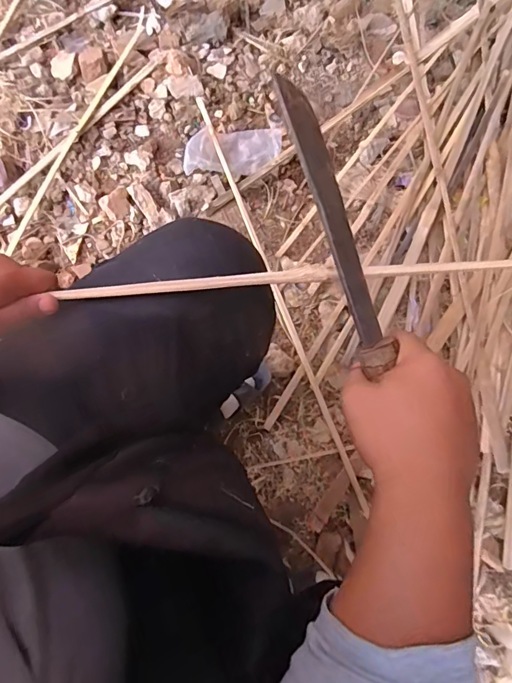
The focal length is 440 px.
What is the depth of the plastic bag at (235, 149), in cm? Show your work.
Edge pixels: (183, 154), (280, 152)
Real size ≈ 20.4 cm
Size in the image = √((280 − 183)² + (154 − 152)²) = 97 px
Distance from the camera = focal length × real size / size in the image = 440 × 20.4 / 97 = 92.5 cm
